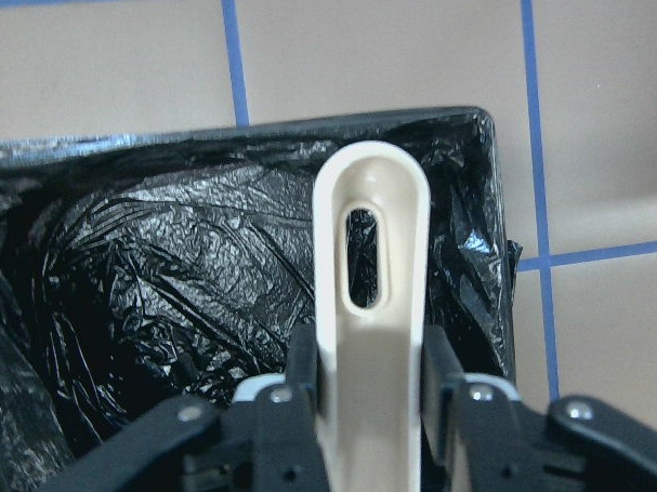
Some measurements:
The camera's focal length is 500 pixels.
farther item, pixel [418, 335] vs pixel [577, 297] = Pixel [577, 297].
3D distance between pixel [4, 463] and pixel [548, 289] = 40.9 cm.
further back: pixel [4, 463] or pixel [486, 56] = Pixel [486, 56].
